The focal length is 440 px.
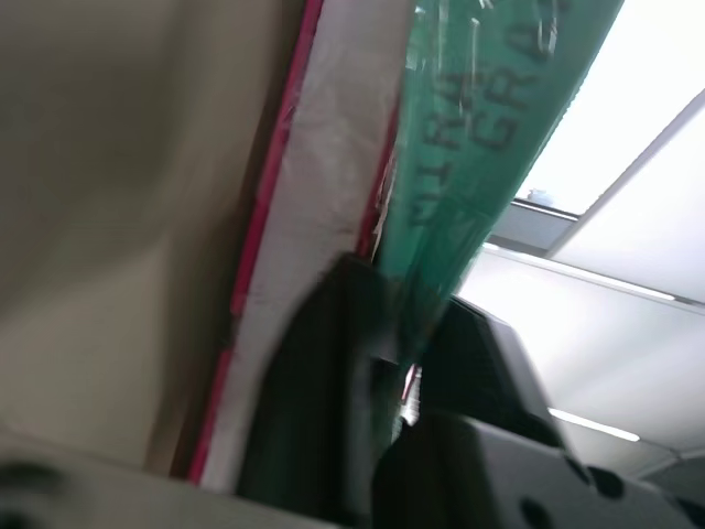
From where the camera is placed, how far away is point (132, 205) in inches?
3.61

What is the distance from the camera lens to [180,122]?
0.326 ft

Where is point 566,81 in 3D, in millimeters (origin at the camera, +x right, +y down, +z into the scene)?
(42, -36, 83)

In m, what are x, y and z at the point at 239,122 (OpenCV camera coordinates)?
(-0.034, -0.043, 0.128)

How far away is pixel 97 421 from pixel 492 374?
0.298ft

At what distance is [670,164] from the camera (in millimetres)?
975

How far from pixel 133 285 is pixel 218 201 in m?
0.040

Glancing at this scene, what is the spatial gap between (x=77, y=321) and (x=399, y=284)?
67 mm

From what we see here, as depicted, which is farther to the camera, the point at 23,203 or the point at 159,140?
the point at 159,140

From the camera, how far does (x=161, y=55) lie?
3.46 inches

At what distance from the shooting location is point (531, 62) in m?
0.084

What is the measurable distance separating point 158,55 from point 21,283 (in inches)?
2.00

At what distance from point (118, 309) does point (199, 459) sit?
0.258ft

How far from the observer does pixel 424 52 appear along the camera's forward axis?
0.092m

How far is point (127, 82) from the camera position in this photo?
0.081m

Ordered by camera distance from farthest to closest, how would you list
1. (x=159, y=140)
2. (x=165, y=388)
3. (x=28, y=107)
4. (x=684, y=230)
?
(x=684, y=230), (x=165, y=388), (x=159, y=140), (x=28, y=107)

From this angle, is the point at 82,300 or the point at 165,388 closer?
the point at 82,300

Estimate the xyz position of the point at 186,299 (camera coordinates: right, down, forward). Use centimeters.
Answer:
(-4.9, 1.0, 12.8)

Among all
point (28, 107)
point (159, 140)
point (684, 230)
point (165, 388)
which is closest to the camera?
point (28, 107)

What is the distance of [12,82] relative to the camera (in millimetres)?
62

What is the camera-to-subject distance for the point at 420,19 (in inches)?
3.64

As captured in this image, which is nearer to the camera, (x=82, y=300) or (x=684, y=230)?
(x=82, y=300)
